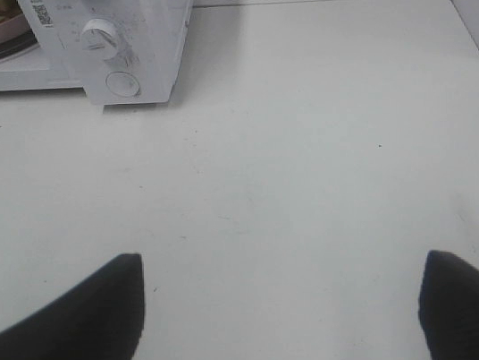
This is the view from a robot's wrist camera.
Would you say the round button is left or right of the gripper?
Left.

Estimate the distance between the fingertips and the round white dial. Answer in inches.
Around 15.8 inches.

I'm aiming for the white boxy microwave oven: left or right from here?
Left.

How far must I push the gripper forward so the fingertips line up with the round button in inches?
Around 16.0 inches.

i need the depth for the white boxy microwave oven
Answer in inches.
Around 18.0 inches.

